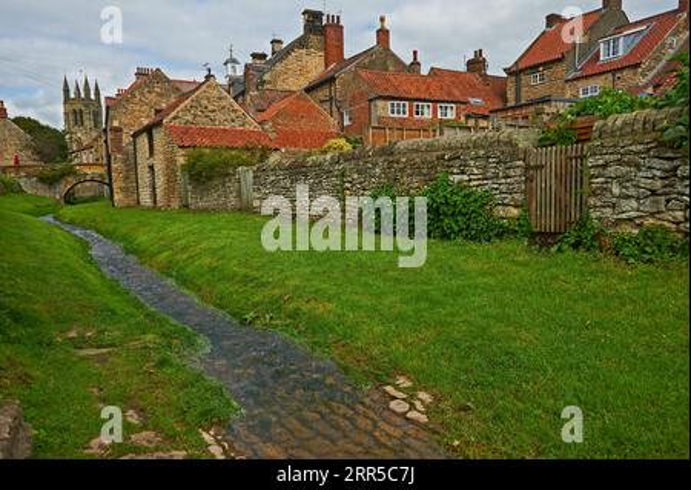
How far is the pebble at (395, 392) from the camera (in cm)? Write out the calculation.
Opposite edges: (383, 386), (405, 398)
Actual span ≈ 26.2 cm
Apparent span = √((405 − 383)² + (398 − 386)²) = 25 px
Focal length ≈ 500 px
Distance from the camera = focal length × actual span / apparent span = 500 × 26.2 / 25 = 524.0 cm
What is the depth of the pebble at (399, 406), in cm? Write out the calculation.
Opposite edges: (388, 404), (409, 408)
Actual span ≈ 21.2 cm
Apparent span = √((409 − 388)² + (408 − 404)²) = 21 px
Distance from the camera = focal length × actual span / apparent span = 500 × 21.2 / 21 = 504.8 cm
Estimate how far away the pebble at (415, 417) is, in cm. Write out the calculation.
Opposite edges: (407, 412), (428, 421)
Actual span ≈ 21.9 cm
Apparent span = √((428 − 407)² + (421 − 412)²) = 23 px
Distance from the camera = focal length × actual span / apparent span = 500 × 21.9 / 23 = 476.1 cm
